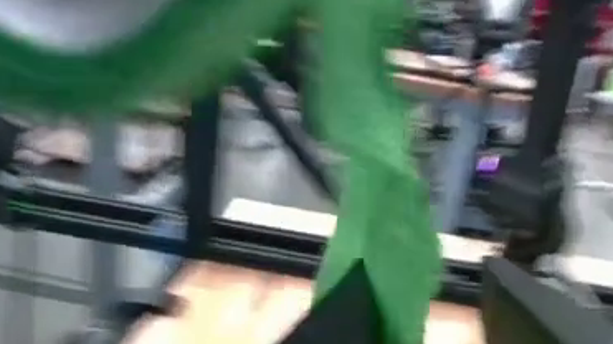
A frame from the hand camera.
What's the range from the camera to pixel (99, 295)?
141.1cm.

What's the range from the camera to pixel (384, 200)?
9.6cm.

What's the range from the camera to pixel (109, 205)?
65.3cm.

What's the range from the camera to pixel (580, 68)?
47.1cm.

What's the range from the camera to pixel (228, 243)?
60.9cm.

